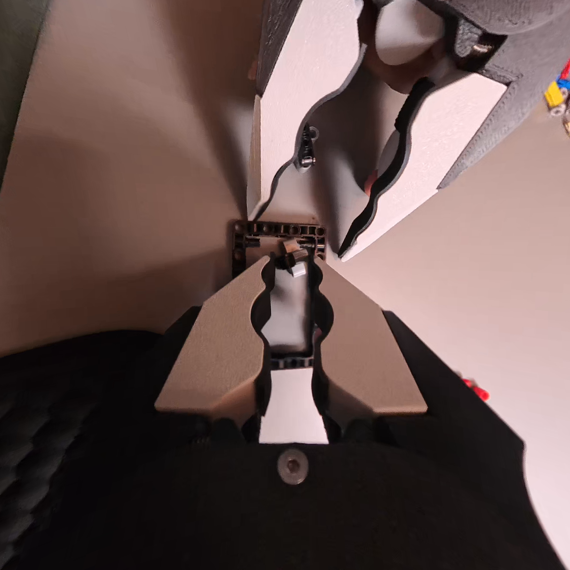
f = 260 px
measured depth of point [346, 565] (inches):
1.5
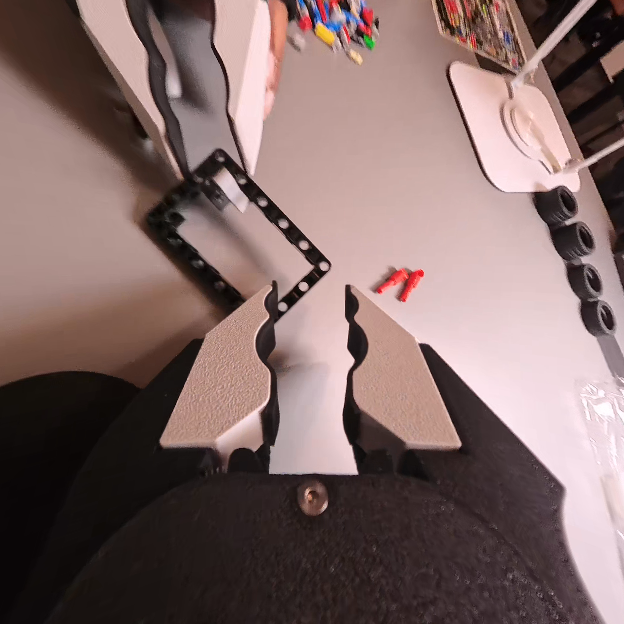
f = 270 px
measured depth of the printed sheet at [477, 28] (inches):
14.3
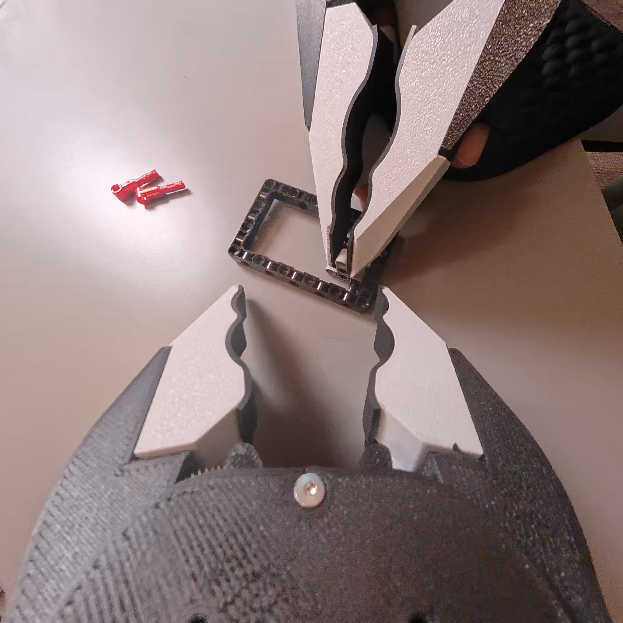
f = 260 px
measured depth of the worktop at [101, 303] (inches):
6.2
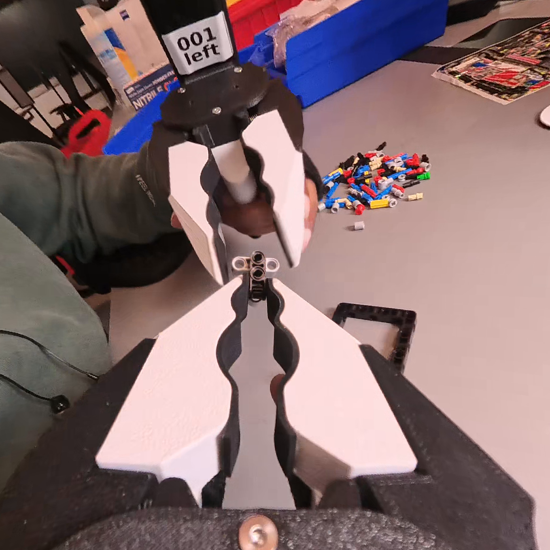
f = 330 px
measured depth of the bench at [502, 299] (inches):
8.7
